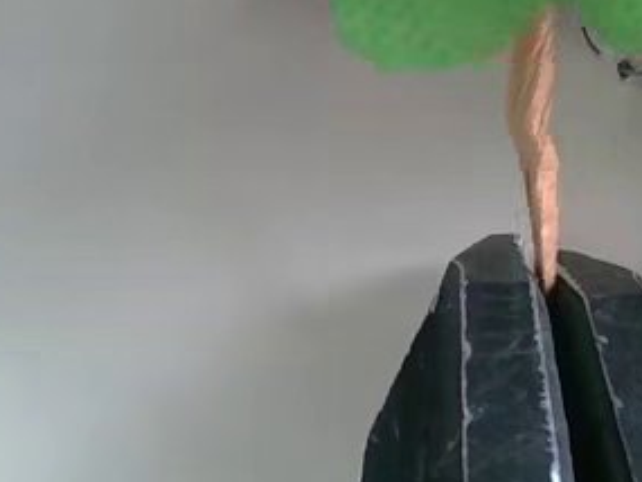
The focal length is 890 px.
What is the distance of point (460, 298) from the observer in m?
0.074

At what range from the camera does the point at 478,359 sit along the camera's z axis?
0.068 metres

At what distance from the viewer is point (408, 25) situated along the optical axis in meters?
0.078

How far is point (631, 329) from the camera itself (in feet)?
0.233
